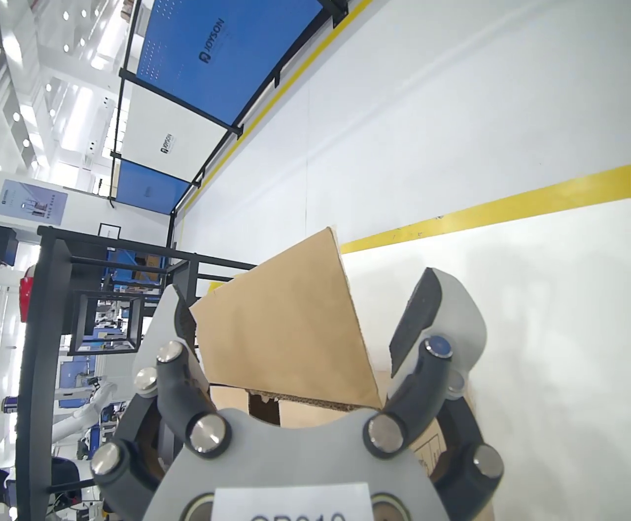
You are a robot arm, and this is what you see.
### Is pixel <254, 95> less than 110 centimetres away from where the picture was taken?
No.

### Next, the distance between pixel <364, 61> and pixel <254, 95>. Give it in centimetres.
Approx. 127.4 centimetres.

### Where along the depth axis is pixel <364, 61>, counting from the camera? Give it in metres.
Approx. 1.331 metres.

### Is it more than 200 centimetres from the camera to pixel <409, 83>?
No.

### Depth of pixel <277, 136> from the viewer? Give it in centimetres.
Approx. 198.7 centimetres.

